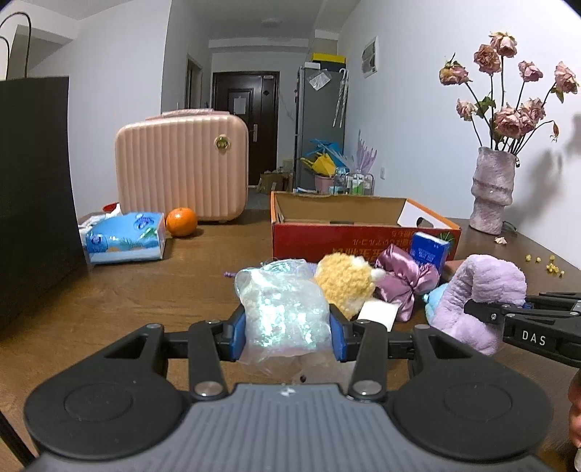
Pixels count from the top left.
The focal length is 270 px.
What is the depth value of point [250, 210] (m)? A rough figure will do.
0.70 metres from the camera.
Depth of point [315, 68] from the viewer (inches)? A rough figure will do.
104 inches from the camera.
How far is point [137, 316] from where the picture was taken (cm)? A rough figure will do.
The depth is 28 centimetres.
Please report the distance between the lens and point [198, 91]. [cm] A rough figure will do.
Roughly 349 centimetres.
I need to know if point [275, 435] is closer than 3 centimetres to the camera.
No
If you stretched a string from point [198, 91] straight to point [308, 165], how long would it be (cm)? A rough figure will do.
Looks like 223 centimetres.
